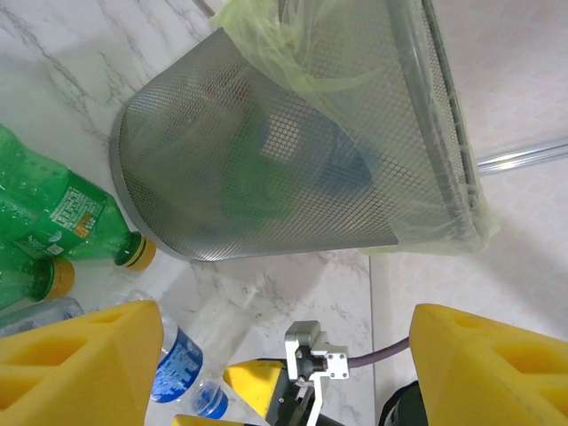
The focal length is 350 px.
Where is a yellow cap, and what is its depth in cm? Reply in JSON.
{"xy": [64, 271], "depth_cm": 24.7}
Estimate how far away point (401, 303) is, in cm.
84.6
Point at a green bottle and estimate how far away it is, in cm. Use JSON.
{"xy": [56, 213], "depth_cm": 22.6}
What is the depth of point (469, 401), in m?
0.066
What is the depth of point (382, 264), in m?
0.913
